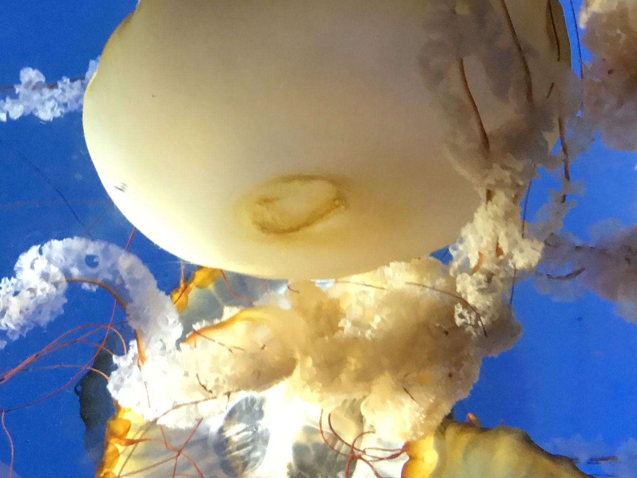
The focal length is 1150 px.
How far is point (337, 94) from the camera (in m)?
0.564
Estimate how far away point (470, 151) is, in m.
0.545
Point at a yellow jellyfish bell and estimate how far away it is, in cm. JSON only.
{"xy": [307, 101], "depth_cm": 56.9}
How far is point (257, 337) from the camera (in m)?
0.695
